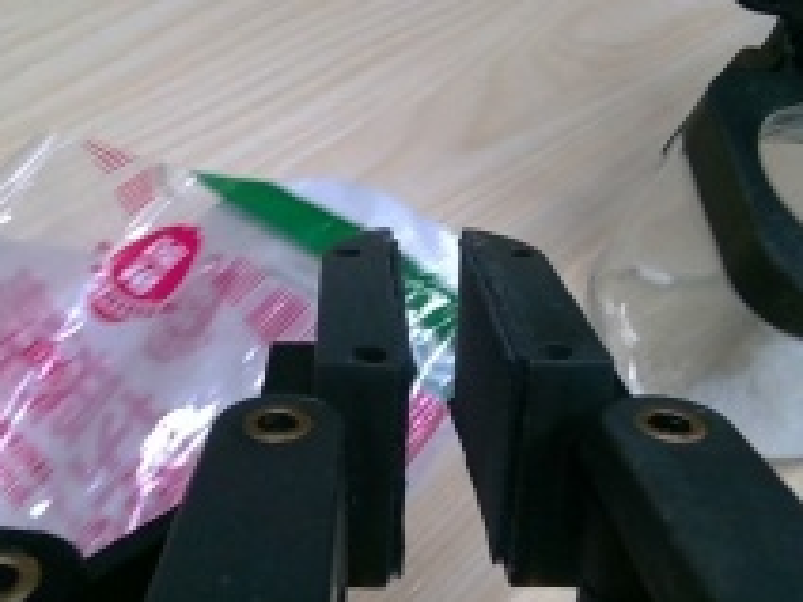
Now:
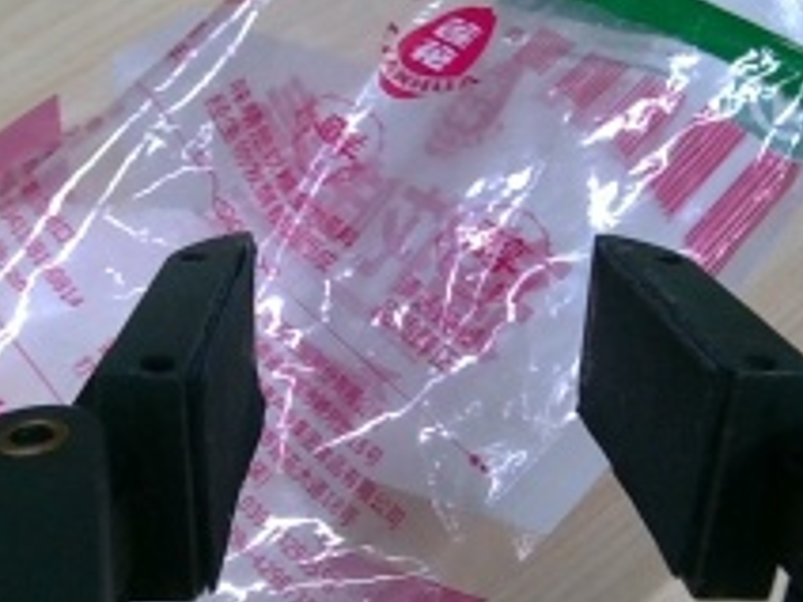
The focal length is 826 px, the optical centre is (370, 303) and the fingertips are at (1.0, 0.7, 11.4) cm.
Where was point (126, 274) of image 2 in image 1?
out of view
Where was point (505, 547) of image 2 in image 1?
out of view
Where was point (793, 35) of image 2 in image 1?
[447, 279]
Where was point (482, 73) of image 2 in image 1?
[183, 300]
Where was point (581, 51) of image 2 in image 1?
[271, 283]
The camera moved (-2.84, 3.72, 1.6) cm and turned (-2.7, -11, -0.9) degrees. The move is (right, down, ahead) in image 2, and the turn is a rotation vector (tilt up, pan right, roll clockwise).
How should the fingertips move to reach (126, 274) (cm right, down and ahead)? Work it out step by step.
Match in image 1: out of view, so can't triangulate
Depth ≈ 14.8 cm
Right of the camera = (x - centre x) × depth / focal length = (126 - 370) × 14.8 / 826 = -4.4 cm
Down from the camera = (y - centre y) × depth / focal length = (274 - 303) × 14.8 / 826 = -0.5 cm
Offset = (right, down, depth) - fingertips = (-4.4, -0.5, 14.8) - (1.0, 0.7, 11.4) = (-5.4, -1.2, 3.4) cm
Between the fingers? no
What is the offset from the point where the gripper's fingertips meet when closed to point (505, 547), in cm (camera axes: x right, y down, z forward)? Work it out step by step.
Match in image 1: out of view, so can't triangulate
Depth ≈ 13.0 cm
Right of the camera = (x - centre x) × depth / focal length = (505 - 370) × 13.0 / 826 = 2.1 cm
Down from the camera = (y - centre y) × depth / focal length = (547 - 303) × 13.0 / 826 = 3.8 cm
Offset = (right, down, depth) - fingertips = (2.1, 3.8, 13.0) - (1.0, 0.7, 11.4) = (1.1, 3.1, 1.6) cm
Between the fingers? no
